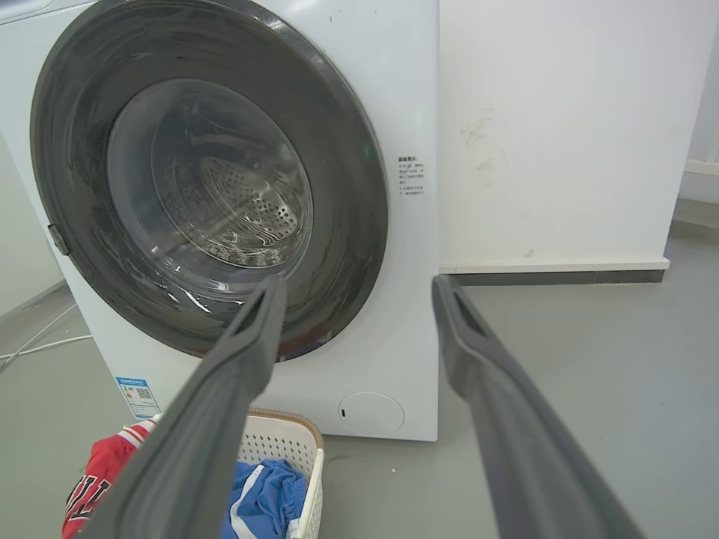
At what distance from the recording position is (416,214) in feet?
1.503

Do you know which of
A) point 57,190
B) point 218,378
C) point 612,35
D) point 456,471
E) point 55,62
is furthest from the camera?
point 612,35

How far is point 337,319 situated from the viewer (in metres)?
0.491

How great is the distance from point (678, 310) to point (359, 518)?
0.934m

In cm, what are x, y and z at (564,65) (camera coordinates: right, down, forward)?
(47.7, -47.7, 85.1)

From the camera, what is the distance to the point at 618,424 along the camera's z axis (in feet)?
2.201

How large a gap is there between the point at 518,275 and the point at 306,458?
813 mm

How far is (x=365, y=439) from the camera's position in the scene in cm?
70.0

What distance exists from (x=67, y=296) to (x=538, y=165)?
1631 mm

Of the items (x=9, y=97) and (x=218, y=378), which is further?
(x=9, y=97)

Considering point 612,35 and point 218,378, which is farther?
point 612,35

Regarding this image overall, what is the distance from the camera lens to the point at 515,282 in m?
1.121

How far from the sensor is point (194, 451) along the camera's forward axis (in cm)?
6.3

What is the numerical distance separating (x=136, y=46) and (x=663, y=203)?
3.890ft

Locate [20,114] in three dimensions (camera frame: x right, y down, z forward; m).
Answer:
(-0.460, -0.211, 0.471)

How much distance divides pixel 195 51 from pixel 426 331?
0.449 m

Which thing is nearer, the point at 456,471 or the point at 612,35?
the point at 456,471

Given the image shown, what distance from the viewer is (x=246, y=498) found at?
53.6 cm

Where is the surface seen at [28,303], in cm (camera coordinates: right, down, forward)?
(-111.6, 11.5, 119.2)

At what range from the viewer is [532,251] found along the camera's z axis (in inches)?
42.18

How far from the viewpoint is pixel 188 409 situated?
6.9 centimetres

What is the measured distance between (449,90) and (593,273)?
66.4 centimetres

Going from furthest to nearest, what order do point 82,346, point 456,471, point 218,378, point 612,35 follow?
point 82,346, point 612,35, point 456,471, point 218,378
